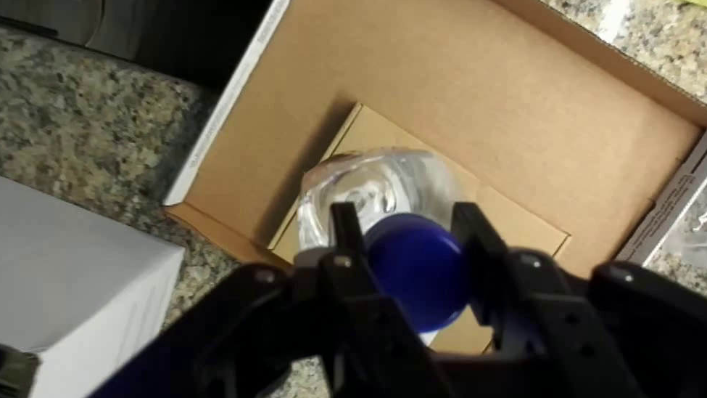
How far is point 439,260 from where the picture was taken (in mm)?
152

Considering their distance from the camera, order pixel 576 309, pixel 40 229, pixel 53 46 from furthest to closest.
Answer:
pixel 53 46 > pixel 40 229 > pixel 576 309

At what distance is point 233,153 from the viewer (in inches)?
20.07

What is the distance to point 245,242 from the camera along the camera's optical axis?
51.7 cm

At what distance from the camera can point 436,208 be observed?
189mm

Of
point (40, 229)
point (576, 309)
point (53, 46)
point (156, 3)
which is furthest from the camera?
point (156, 3)

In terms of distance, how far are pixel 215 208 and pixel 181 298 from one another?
104 mm

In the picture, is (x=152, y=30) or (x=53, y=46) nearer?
(x=53, y=46)

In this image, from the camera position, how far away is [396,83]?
503 mm

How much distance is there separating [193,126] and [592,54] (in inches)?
14.70

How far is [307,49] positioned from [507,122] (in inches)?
7.91

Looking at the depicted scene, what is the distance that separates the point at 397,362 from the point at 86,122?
1.659 feet

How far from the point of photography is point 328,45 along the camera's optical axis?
1.626 ft

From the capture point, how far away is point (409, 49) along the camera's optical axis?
49.8 cm

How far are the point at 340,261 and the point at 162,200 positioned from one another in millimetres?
434

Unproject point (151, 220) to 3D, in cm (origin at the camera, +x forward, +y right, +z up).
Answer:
(52.3, -20.5, -2.2)

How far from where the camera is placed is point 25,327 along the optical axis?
0.292 m

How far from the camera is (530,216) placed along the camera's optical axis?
0.505 metres

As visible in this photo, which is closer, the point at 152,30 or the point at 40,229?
the point at 40,229

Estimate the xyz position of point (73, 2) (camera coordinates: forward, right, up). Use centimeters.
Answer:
(130.1, -71.6, 50.2)

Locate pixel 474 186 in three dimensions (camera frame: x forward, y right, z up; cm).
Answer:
(51.0, 11.3, 1.2)

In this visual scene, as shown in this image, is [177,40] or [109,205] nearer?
[109,205]

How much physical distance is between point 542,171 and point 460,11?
0.554ft
